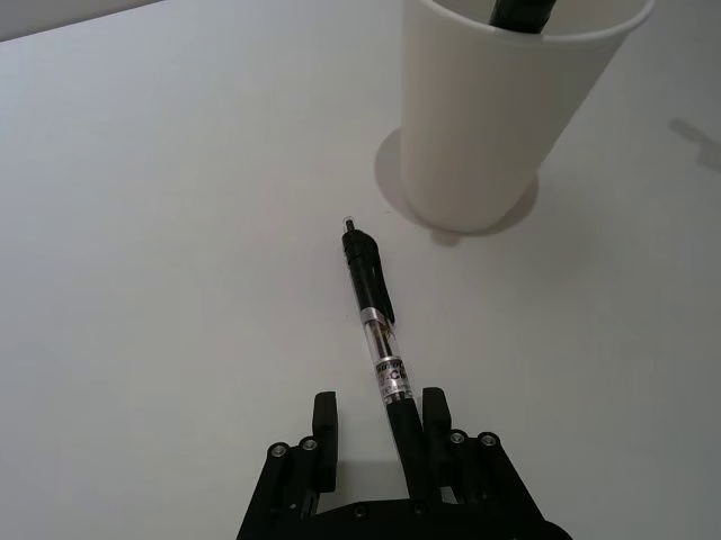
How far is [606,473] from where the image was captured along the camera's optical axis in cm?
17.7

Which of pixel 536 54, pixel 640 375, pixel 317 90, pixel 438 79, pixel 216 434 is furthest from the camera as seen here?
pixel 317 90

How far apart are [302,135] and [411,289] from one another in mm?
117

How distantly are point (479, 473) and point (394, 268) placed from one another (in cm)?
10.3

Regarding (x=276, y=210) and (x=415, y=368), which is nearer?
(x=415, y=368)

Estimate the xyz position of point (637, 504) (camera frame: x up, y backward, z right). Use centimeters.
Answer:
(-9.5, -17.3, 10.8)

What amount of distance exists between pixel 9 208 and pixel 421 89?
0.211 m

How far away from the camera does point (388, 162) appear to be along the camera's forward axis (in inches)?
10.05

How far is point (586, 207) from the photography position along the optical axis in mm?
247

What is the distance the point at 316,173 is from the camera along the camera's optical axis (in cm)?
24.7

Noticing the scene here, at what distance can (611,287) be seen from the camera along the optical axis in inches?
8.71

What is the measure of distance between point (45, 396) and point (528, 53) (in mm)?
214

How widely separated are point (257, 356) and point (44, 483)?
8.7 centimetres

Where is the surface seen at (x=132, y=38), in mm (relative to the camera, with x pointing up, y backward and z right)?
(154, -302, -158)

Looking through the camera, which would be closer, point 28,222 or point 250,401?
point 250,401

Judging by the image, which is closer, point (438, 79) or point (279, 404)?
point (438, 79)

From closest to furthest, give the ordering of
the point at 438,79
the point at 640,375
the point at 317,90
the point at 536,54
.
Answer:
1. the point at 536,54
2. the point at 438,79
3. the point at 640,375
4. the point at 317,90

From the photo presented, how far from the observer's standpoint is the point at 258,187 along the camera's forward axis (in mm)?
239

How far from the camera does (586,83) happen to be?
0.483 ft

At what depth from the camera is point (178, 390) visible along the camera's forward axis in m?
0.181

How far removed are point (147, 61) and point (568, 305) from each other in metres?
0.296

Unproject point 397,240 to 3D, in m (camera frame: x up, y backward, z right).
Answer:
(0.012, -0.227, 0.018)

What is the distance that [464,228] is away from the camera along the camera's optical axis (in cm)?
22.9
